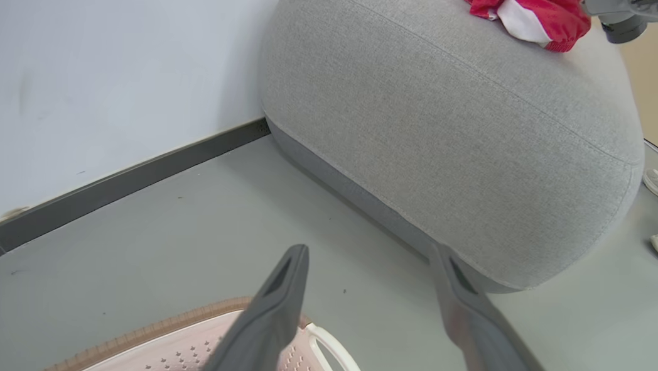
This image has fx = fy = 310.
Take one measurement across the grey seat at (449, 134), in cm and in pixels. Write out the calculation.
Real span ~ 53.0 cm
Endpoints: (262, 85), (637, 185)
Span in pixels = sqrt((637 - 262)**2 + (185 - 85)**2) = 388 px
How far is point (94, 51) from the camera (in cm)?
32.7
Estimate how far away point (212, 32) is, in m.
0.42
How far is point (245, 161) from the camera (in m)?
0.59
